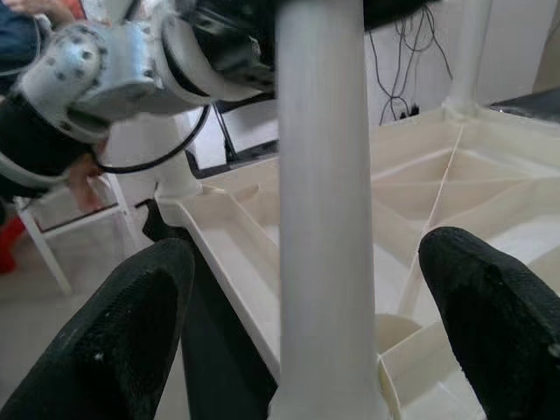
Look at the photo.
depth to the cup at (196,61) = Not found.
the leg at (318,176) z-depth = 0.129 m.
